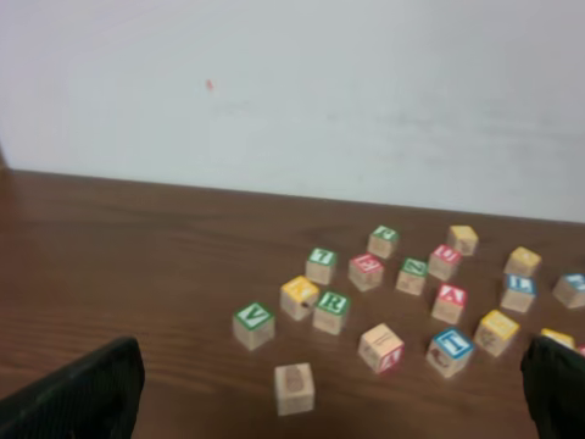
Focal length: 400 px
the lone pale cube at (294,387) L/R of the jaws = left
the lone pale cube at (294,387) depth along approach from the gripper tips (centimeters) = 16.7
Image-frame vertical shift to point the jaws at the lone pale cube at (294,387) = down
